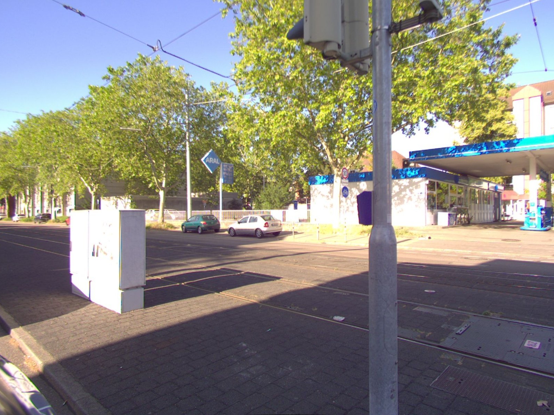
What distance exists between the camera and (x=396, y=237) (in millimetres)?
18028

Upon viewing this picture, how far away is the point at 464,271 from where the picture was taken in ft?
24.6

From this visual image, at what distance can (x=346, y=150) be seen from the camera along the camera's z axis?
67.0 feet

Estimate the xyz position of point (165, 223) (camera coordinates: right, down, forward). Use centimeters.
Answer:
(-1040, 146, 3280)

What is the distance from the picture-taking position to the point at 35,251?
1327 cm

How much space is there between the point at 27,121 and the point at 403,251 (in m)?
57.8

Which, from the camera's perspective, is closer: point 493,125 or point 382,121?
point 382,121

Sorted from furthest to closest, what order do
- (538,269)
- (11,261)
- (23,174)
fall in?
(23,174), (11,261), (538,269)

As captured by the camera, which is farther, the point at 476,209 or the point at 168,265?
the point at 476,209

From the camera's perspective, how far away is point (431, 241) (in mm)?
16232

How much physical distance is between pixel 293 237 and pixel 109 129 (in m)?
18.2

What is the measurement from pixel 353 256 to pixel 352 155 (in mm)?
10728

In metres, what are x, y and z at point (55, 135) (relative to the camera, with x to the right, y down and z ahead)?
(-23.73, -7.53, 37.99)

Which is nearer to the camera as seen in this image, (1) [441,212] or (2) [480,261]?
(2) [480,261]

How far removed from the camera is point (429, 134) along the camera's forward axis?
67.0 ft

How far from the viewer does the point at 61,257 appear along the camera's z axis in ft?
37.1

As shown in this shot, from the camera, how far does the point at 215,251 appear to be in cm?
1230

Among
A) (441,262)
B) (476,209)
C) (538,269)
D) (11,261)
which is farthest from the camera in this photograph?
(476,209)

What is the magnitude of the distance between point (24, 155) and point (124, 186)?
17.5 meters

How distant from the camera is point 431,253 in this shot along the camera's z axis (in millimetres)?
12496

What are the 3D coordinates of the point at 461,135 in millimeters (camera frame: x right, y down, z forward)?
(27787, -10503, 50967)

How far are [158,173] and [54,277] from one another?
29868 mm

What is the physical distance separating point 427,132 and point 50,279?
19589 millimetres
